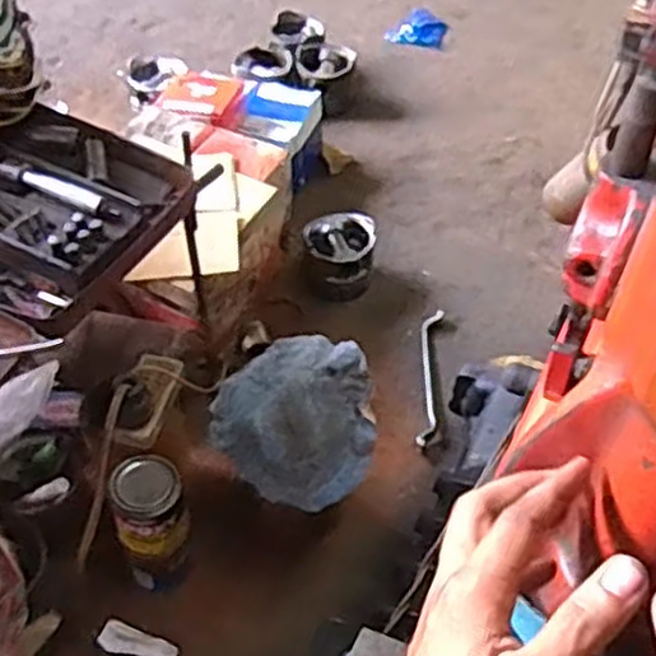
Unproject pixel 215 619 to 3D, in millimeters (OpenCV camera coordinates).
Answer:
(-118, 307, 916)

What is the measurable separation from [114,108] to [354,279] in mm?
569

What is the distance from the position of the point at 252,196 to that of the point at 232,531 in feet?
1.293

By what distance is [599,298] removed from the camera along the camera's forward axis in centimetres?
40.5

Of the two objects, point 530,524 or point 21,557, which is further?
point 21,557

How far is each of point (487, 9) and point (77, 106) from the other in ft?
2.565

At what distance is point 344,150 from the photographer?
143.0cm

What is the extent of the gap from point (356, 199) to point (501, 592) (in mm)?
1047

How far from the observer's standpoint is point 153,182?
806mm

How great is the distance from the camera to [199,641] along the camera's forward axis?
895mm

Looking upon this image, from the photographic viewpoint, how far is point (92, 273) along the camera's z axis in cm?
70.7

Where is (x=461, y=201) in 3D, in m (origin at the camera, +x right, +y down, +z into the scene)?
(0.203, -0.188, 1.399)

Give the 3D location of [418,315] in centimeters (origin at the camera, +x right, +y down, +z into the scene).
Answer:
(11.9, -1.4, 119.8)

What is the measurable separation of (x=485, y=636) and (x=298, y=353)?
0.546 m

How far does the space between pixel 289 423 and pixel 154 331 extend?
31.8 centimetres

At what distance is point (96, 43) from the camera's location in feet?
5.289

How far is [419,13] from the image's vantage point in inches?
66.45

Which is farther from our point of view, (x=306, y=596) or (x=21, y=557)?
(x=306, y=596)

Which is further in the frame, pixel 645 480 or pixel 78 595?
pixel 78 595

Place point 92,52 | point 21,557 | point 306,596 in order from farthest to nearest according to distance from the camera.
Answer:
point 92,52
point 306,596
point 21,557

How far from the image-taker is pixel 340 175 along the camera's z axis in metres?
1.395

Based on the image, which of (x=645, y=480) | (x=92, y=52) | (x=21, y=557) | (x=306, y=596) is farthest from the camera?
(x=92, y=52)

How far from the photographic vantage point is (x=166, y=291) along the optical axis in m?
1.084
